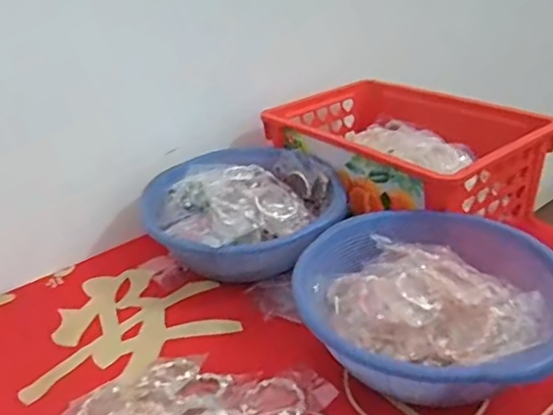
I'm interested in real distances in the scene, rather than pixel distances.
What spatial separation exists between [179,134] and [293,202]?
243 mm

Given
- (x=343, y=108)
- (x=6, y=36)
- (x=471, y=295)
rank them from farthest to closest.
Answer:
1. (x=343, y=108)
2. (x=6, y=36)
3. (x=471, y=295)

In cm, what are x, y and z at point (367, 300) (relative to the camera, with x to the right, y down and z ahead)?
(9.1, 9.2, 55.6)

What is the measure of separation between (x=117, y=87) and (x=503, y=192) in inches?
22.63

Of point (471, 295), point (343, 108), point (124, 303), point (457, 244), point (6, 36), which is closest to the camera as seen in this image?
point (471, 295)

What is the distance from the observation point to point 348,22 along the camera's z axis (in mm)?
686

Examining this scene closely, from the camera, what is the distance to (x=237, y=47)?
2.578 ft

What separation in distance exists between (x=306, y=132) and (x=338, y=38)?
0.497 ft

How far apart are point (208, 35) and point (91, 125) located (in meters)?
0.226

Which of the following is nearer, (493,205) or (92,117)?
(493,205)

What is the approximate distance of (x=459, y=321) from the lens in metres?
0.528

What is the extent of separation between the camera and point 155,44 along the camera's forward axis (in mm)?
813

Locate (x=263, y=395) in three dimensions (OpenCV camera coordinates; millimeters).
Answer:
(-13, 185, 549)

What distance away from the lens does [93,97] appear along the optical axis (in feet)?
2.752

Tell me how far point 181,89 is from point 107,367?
0.417m

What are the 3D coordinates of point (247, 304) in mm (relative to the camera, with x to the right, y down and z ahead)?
(-35, 118, 679)

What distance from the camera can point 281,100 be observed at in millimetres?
790

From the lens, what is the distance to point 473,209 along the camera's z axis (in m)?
0.707

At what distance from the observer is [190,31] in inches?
31.37

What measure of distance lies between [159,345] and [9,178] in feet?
1.229

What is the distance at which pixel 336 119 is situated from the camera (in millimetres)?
956

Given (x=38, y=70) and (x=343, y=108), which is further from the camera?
(x=343, y=108)

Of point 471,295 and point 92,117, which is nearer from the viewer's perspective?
point 471,295
